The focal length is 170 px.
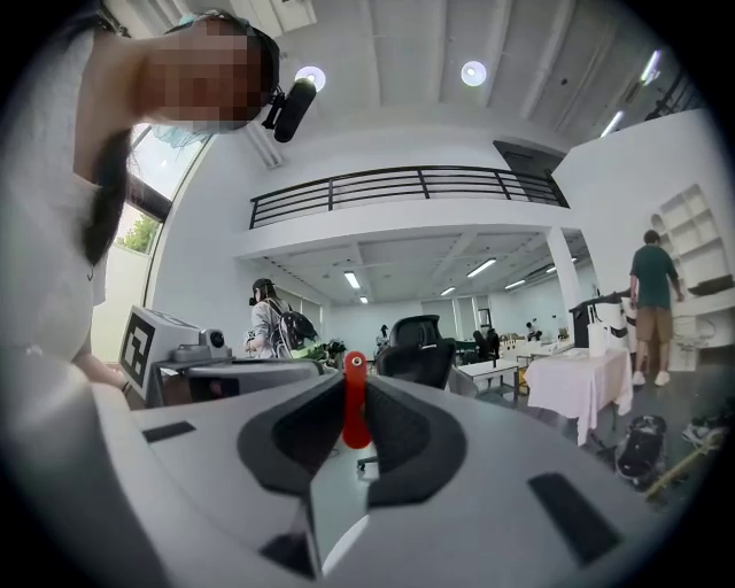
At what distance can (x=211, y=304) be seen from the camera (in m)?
1.970

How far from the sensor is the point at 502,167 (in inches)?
92.73

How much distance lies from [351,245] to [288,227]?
38.48 inches

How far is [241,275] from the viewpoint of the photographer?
8.479 feet

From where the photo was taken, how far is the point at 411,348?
2.789 feet

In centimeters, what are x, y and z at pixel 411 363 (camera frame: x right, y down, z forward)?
(27.9, 36.7, 86.2)

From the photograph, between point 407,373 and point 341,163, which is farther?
point 341,163

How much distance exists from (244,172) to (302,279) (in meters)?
2.743

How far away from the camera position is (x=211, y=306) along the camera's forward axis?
6.460 ft

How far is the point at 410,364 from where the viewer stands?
861 mm

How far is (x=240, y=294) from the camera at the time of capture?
8.299ft

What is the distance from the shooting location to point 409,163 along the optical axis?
254.5 centimetres

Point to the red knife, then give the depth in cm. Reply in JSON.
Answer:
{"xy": [354, 405], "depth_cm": 9.9}

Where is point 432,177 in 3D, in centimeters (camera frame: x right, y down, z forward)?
(120.0, -190.7, 240.4)

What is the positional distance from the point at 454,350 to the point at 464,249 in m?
2.714

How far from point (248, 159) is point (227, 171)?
699mm

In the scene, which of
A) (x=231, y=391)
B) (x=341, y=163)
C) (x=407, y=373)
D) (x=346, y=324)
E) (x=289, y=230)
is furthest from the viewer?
(x=346, y=324)

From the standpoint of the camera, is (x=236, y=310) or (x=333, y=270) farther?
(x=333, y=270)
